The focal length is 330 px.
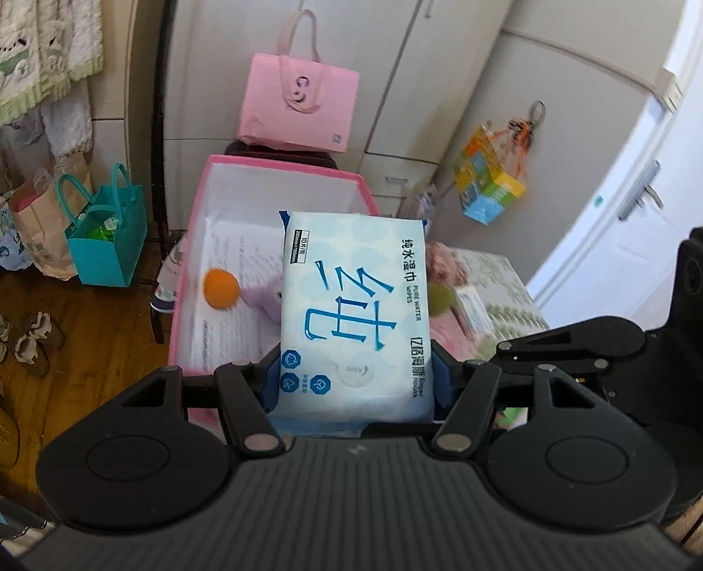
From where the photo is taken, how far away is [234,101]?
2.787ft

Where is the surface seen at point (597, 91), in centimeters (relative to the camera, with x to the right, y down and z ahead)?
(65.3, -48.4, 59.8)

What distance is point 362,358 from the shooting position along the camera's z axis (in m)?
0.12

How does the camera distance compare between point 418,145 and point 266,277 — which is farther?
point 418,145

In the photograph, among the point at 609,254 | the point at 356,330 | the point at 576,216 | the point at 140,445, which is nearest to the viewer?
the point at 140,445

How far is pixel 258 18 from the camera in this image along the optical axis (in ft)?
2.23

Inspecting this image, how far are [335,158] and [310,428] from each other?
43.59 inches

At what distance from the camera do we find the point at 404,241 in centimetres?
15.5

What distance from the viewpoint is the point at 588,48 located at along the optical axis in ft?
1.92

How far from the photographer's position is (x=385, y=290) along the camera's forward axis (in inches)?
5.55

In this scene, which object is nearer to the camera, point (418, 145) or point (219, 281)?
point (219, 281)

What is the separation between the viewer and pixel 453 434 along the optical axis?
6.4 centimetres

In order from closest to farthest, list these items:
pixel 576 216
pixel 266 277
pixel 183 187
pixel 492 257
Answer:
pixel 266 277 → pixel 492 257 → pixel 576 216 → pixel 183 187

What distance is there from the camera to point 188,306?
0.27 meters

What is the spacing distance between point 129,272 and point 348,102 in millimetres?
825

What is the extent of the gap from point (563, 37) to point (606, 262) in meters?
0.75

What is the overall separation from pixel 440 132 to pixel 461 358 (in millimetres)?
1025

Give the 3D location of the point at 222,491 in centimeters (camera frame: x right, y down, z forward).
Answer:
(-2.4, 3.9, 4.5)

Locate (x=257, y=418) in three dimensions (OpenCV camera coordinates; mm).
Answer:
(-24, 36, 71)

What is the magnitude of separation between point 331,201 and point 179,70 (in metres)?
0.72

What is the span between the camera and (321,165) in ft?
3.06

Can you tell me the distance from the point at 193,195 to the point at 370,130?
664 millimetres
